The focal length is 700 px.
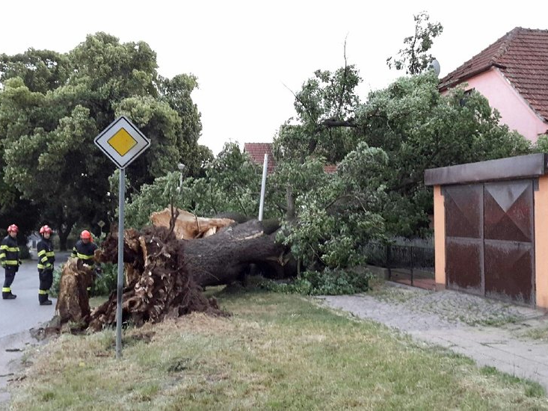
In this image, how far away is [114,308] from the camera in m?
10.2

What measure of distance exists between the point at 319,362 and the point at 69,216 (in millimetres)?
31689

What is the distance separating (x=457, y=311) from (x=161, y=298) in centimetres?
458

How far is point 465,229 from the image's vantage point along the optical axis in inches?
492

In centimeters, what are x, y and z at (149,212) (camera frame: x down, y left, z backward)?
(17, 299, -1685)

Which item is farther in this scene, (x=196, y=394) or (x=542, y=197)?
(x=542, y=197)

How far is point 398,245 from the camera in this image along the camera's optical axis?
56.1 ft

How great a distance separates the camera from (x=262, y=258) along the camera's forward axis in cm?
1447

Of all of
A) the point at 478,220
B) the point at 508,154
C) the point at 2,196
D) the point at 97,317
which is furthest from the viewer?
the point at 2,196

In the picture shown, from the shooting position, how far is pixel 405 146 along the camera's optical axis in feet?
53.2

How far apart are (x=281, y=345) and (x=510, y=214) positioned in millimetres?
5110

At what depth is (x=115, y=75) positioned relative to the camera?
32.5 meters

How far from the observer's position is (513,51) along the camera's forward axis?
2142cm

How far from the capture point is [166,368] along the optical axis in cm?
699

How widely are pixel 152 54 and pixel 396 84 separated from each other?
62.8ft

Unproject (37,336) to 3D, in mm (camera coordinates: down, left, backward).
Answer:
(1856, 3335, -10015)

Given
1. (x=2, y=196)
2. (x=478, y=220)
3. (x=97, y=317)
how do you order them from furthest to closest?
(x=2, y=196) > (x=478, y=220) > (x=97, y=317)

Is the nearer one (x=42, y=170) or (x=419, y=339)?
(x=419, y=339)

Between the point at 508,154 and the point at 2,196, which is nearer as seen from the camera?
the point at 508,154

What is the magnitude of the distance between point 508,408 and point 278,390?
1908mm

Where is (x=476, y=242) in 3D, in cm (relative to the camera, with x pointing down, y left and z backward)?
(65, -356, -1209)

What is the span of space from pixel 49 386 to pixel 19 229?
35.6m

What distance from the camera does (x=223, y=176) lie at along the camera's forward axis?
1681 centimetres
